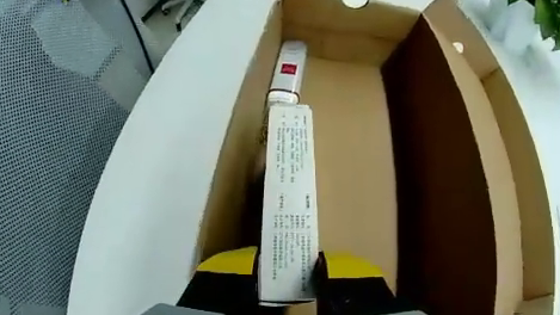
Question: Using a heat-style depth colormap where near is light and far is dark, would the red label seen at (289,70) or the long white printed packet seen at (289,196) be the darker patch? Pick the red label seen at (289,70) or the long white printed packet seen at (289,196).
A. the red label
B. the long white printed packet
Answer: A

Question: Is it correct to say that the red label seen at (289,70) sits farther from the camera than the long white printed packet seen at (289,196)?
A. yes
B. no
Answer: A

